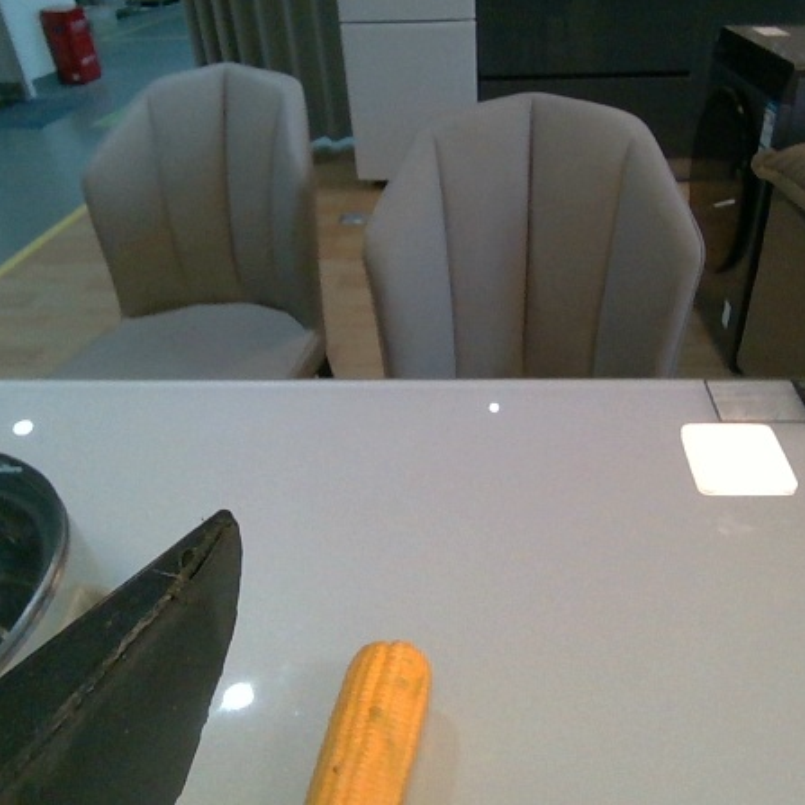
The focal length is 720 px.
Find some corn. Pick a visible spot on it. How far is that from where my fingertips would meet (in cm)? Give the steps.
Where the fingertips would meet: at (532, 542), depth ~ 10.0 cm
Corn: at (371, 721), depth ~ 38.0 cm
Ahead = object depth - fingertip depth = 38.0 - 10.0 = 28.0 cm
Right of the fingertips ~ -6.3 cm
Down from the fingertips ~ 15.8 cm
Straight-line distance = sqrt(ahead**2 + right**2 + down**2) = sqrt(28.0**2 + (-6.3)**2 + 15.8**2) = 32.8 cm
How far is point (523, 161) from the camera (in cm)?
100.0
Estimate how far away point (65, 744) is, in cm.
6.4
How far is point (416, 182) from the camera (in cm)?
98.7
